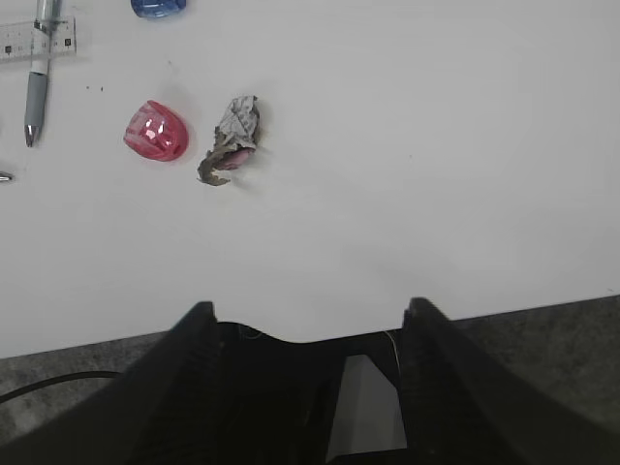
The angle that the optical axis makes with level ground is 80 deg.
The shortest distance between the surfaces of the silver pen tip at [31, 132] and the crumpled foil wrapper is 14.1 cm.
